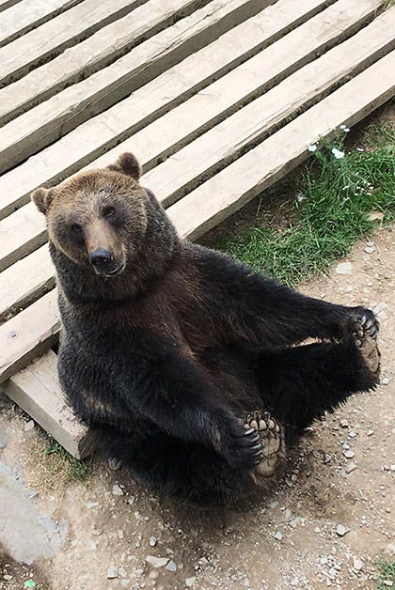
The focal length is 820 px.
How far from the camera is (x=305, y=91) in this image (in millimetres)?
5738

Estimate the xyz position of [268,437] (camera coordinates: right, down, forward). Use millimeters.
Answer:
(320, 642, 3703)

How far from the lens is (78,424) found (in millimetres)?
4348

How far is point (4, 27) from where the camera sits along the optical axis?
6172 mm

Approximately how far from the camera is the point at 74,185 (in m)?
3.92

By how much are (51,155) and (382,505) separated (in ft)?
10.0

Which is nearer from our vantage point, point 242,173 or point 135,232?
point 135,232

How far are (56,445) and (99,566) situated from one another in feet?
2.51

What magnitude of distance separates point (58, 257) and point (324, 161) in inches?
90.8

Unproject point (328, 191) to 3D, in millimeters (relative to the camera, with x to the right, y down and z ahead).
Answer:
(887, -703, 5555)

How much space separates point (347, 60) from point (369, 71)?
6.9 inches

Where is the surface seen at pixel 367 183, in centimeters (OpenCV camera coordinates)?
(115, -75, 556)

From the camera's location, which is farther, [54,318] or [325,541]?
[54,318]

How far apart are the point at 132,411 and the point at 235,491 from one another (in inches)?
24.6

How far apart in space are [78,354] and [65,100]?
2.37 metres

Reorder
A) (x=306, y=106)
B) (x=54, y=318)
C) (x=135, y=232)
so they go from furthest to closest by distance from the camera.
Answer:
(x=306, y=106)
(x=54, y=318)
(x=135, y=232)

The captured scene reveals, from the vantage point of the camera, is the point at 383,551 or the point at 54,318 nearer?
the point at 383,551

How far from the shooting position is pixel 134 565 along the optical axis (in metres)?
4.08

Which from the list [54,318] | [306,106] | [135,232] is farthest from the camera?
[306,106]

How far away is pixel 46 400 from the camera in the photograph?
4480mm

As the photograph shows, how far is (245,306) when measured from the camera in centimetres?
412

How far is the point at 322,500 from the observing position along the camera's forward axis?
4.14 meters

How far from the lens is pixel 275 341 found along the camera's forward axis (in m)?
4.17
